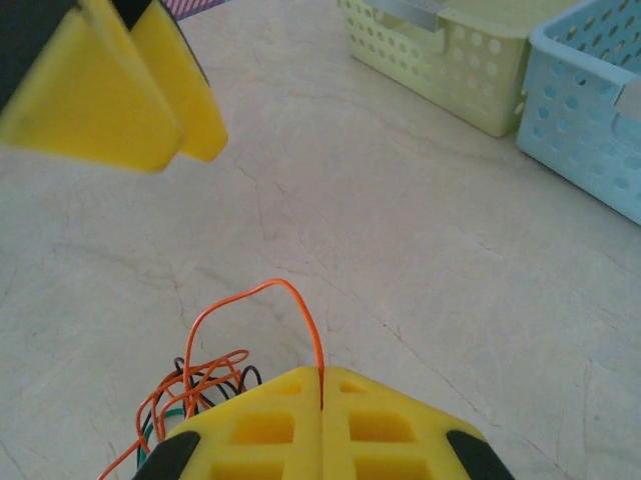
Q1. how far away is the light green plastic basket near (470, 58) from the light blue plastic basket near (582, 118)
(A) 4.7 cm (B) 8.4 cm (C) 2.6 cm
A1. B

